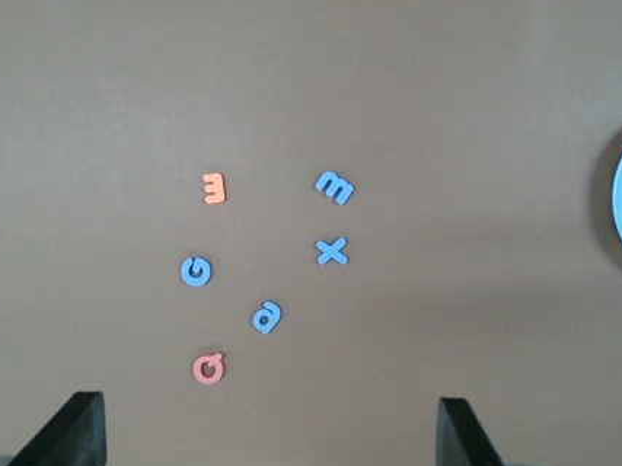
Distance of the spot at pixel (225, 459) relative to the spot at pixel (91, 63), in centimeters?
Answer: 46.7 cm
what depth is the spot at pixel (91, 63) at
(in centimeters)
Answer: 61.0 cm
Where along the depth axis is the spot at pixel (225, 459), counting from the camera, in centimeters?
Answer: 64.7 cm
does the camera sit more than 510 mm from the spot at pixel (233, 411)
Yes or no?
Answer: Yes
